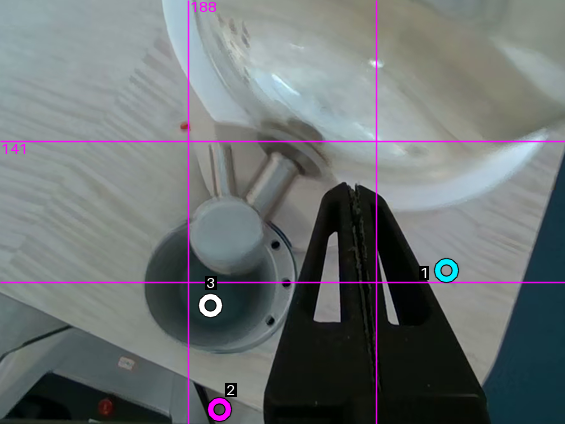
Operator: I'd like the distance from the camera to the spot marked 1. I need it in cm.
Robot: The depth is 42.3 cm.
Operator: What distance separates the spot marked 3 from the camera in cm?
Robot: About 34.4 cm from the camera.
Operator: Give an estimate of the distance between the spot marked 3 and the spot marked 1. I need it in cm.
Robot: About 24.7 cm, straight-line.
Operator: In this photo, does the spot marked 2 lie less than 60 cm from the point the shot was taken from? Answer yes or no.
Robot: no
